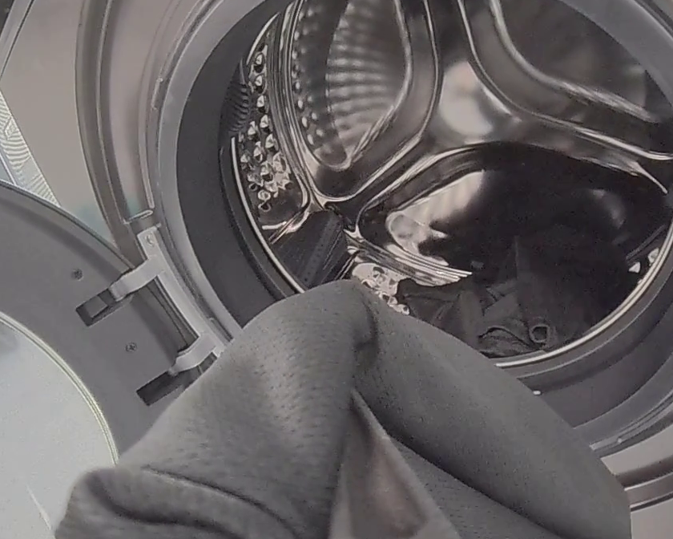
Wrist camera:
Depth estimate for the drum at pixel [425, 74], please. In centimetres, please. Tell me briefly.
Around 40.7cm.

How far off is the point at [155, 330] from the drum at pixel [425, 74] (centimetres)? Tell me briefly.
Looks like 35.8cm.

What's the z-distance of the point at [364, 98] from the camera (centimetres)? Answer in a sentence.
The depth is 46.9cm.

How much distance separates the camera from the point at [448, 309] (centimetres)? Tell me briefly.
Roughly 49.2cm.

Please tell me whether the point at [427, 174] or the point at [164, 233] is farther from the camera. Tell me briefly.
The point at [427, 174], I'd say.

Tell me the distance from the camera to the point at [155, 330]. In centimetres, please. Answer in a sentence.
It's roughly 30.0cm from the lens.

